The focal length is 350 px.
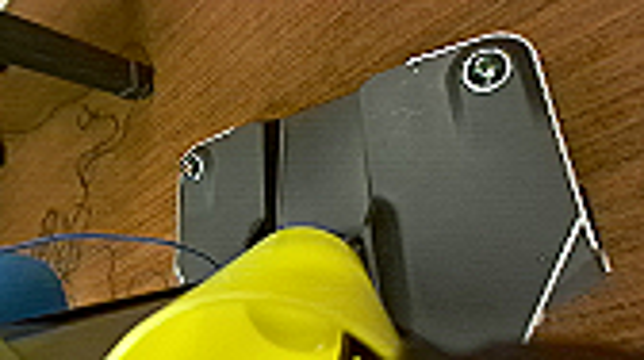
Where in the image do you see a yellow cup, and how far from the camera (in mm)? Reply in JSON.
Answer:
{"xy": [281, 296], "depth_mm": 104}

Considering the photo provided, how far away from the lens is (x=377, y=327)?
0.10 m

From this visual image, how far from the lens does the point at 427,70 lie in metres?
0.48

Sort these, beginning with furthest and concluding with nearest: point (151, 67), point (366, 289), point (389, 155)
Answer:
point (151, 67) → point (389, 155) → point (366, 289)

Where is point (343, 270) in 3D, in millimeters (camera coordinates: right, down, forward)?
(9, 36, 138)

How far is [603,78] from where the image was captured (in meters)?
0.45

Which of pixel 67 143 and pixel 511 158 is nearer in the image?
pixel 511 158

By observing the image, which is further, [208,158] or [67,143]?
[67,143]

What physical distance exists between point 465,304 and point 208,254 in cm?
43.5

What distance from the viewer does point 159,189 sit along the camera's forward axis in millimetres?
1031

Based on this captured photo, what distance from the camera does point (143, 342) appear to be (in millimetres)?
111

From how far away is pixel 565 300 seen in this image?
1.279 ft

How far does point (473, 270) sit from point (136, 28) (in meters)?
1.22

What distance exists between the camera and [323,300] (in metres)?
0.10

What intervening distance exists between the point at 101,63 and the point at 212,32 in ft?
1.21

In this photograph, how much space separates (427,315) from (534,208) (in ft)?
0.57

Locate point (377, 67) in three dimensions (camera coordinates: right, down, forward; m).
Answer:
(0.105, -0.212, 0.647)

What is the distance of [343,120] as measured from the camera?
602mm
